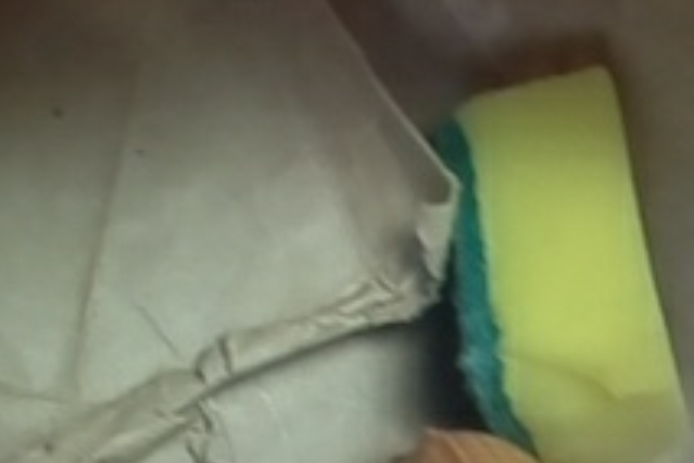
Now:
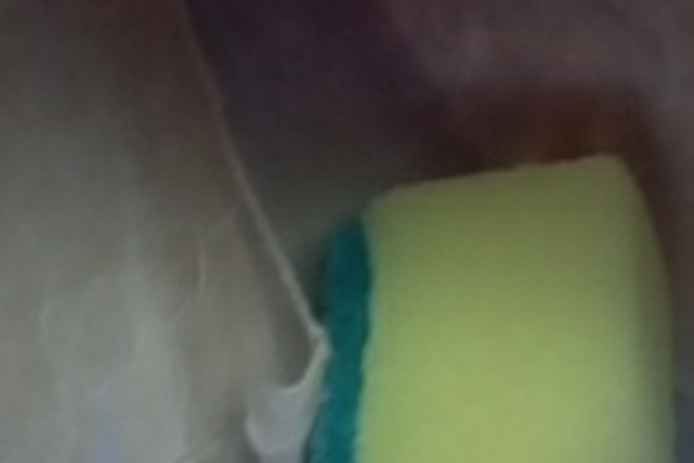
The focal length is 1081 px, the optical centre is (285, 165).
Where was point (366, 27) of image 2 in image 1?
[422, 5]
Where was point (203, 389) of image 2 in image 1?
[361, 230]
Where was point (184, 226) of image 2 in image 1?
[331, 135]
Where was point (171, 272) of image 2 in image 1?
[328, 163]
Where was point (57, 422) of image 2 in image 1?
[274, 259]
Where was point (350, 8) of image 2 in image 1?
out of view
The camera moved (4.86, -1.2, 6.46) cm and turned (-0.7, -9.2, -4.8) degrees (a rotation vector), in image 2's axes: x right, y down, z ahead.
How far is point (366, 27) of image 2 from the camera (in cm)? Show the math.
In image 1: (422, 5)
Lens distortion: small
Corrected for the turn = (422, 5) rotated by (0.7, 9.2, 4.8) degrees = (618, 6)
Shift in x = 618 - 366 = 252 px
Pixels from centre = 618 - 285 = 333 px
Depth = (focal length · move right - pixels from centre · move ahead) / shift = (1081 · 4.86 - 333 · 6.46) / 252 = (5253.66 - 2151.18) / 252 = 3102.48 / 252 = 12.3 cm
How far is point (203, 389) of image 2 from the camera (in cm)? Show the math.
In image 1: (361, 230)
Lens distortion: small
Corrected for the turn = (361, 230) rotated by (0.7, 9.2, 4.8) degrees = (533, 232)
Shift in x = 533 - 203 = 330 px
Pixels from centre = 533 - 285 = 248 px
Depth = (focal length · move right - pixels from centre · move ahead) / shift = (1081 · 4.86 - 248 · 6.46) / 330 = (5253.66 - 1602.08) / 330 = 3651.58 / 330 = 11.1 cm
